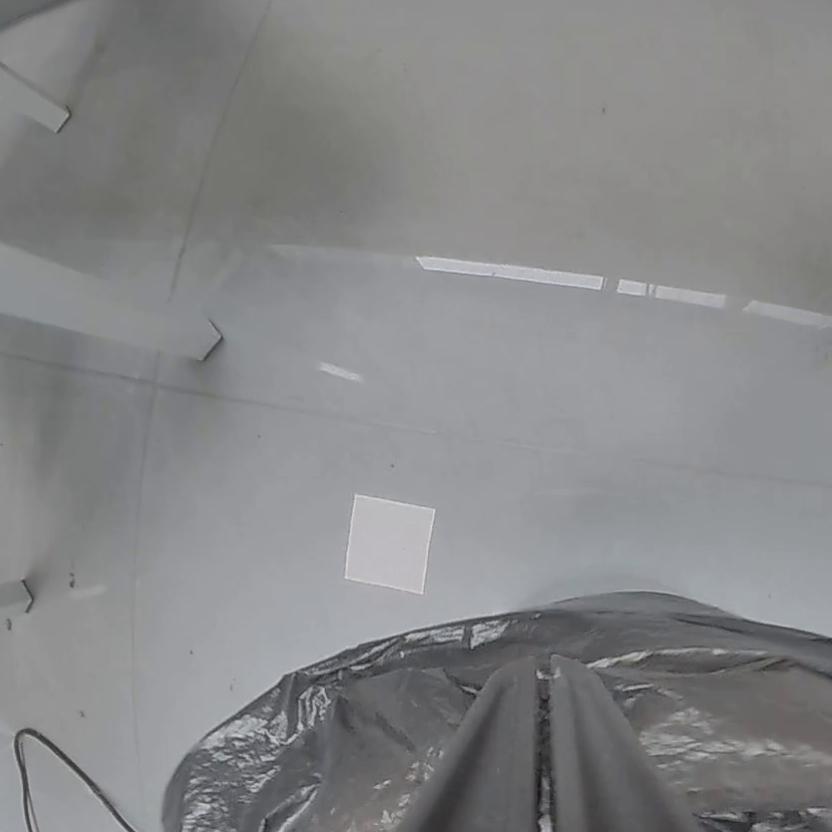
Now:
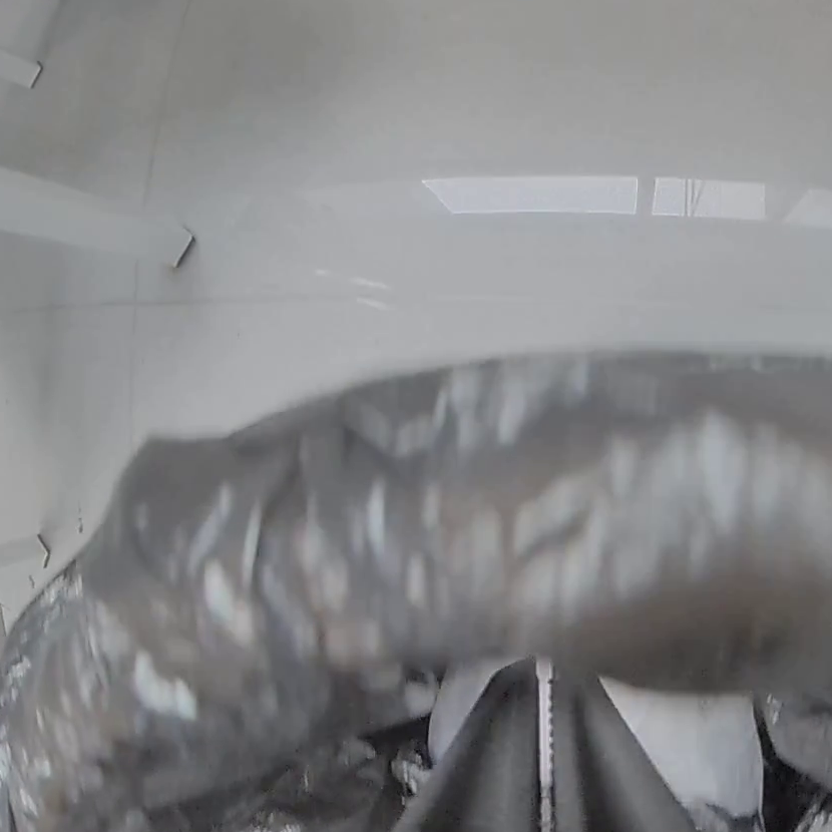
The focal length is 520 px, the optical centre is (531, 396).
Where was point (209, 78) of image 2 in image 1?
[244, 178]
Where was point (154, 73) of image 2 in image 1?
[188, 158]
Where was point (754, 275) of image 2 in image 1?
[720, 434]
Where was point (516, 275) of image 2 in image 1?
[522, 418]
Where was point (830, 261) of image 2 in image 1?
[783, 425]
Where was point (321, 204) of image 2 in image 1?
[349, 328]
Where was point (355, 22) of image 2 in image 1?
[391, 155]
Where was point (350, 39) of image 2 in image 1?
[386, 172]
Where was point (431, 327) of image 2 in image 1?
[443, 454]
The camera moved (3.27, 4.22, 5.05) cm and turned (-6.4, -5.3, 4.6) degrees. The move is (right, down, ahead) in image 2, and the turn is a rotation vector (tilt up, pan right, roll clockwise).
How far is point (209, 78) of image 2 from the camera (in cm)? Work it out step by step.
In image 1: (244, 178)
Lens distortion: too large to triangulate
Depth ~ 31.6 cm
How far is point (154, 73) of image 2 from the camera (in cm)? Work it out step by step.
In image 1: (188, 158)
Lens distortion: too large to triangulate
Depth ~ 32.8 cm
